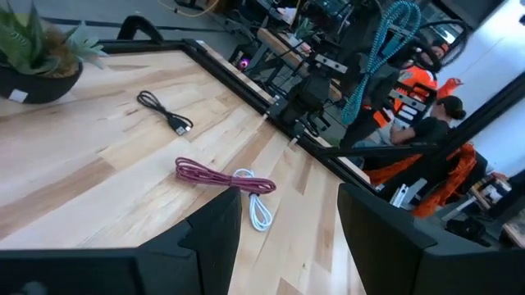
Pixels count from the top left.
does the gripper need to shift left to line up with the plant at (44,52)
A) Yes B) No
A)

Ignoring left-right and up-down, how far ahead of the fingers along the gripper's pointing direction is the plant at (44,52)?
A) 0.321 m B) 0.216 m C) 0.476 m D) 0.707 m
B)

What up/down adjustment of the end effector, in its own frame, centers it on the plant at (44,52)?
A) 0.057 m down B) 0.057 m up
B)

